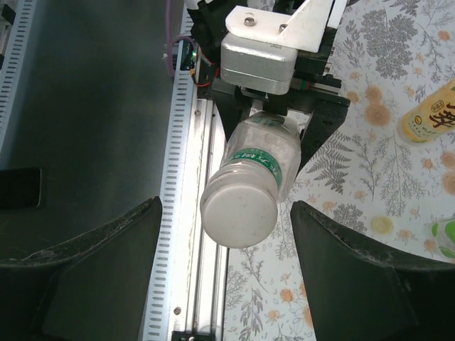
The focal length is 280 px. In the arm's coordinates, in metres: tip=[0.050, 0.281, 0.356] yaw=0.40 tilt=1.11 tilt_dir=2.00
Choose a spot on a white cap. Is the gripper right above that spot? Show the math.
White cap: pixel (239, 212)
Where the gripper would land: (225, 205)
Gap right in the picture ≈ 0.008 m
Gap up in the picture ≈ -0.004 m
Picture right, in the arm's axes = (cos(yaw), sin(yaw)) = (cos(0.40), sin(0.40)) = (0.921, 0.389)
Picture up, in the arm's axes = (-sin(yaw), cos(yaw)) = (-0.389, 0.921)
Move = gap right × picture right + gap up × picture up = 0.008 × (0.921, 0.389) + (-0.004) × (-0.389, 0.921) = (0.009, -0.001) m
New position = tip + move = (0.050, 0.281) + (0.009, -0.001) = (0.059, 0.280) m
Distance to move = √(0.009² + (-0.001)²) = 0.009 m
Lined up (within 0.02 m)? 0.009 < 0.02, so yes
